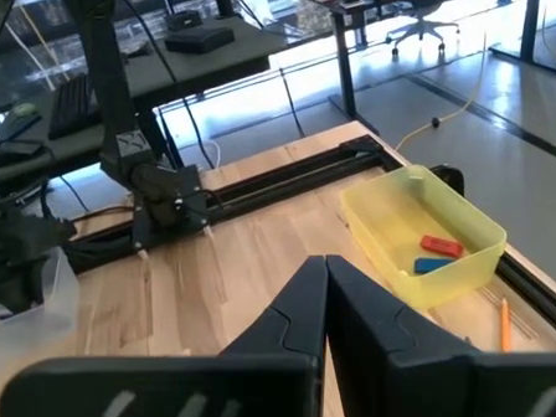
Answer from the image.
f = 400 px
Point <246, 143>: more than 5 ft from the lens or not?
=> Yes
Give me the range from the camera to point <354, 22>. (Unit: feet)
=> 11.6
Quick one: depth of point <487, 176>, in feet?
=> 6.6
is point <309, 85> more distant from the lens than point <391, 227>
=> Yes
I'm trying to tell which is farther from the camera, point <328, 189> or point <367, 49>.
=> point <367, 49>
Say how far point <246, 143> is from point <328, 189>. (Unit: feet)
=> 7.3
